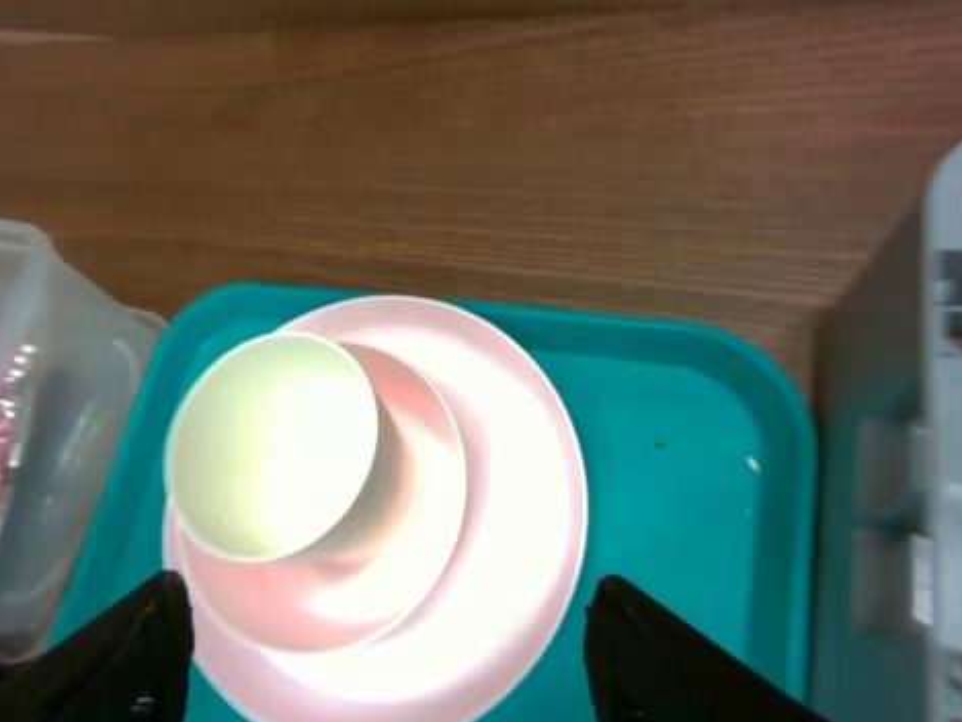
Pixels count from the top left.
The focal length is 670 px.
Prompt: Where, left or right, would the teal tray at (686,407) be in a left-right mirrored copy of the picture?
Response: Left.

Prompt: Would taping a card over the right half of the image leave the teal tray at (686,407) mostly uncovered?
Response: No.

